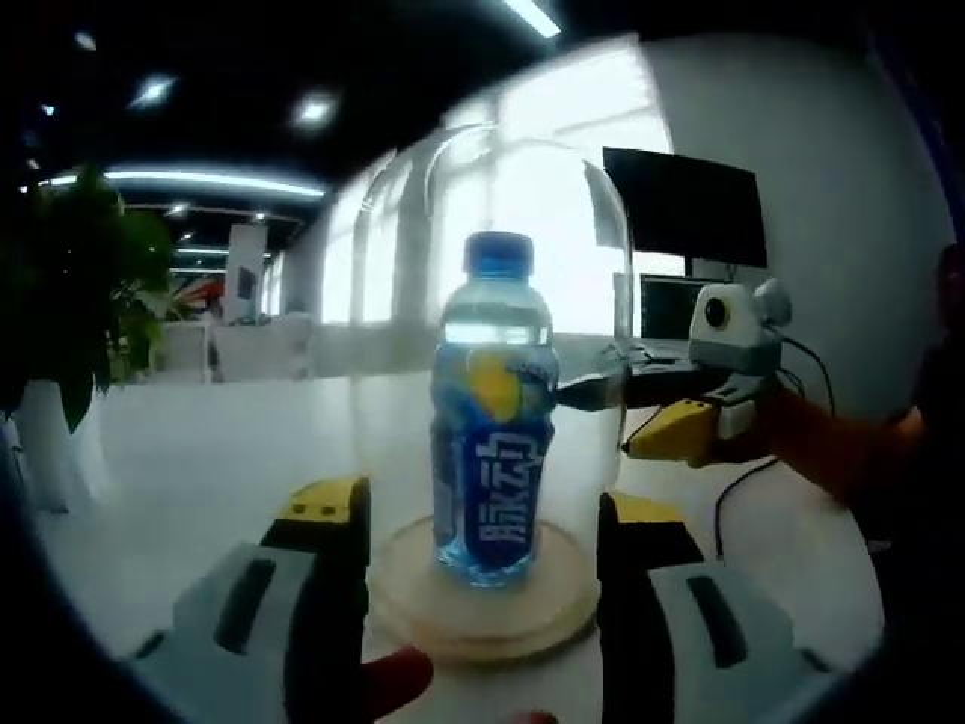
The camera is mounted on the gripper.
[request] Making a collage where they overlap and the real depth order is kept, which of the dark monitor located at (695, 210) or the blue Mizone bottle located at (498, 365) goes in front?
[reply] the blue Mizone bottle
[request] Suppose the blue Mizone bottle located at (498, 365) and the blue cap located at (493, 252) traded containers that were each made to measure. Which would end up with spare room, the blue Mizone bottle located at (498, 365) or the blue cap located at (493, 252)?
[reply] the blue cap
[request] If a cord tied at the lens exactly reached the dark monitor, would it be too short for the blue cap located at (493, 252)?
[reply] no
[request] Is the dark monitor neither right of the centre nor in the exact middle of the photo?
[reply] no
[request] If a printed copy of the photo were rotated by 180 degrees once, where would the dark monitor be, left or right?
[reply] left
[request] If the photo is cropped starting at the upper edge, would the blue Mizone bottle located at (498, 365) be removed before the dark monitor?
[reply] no
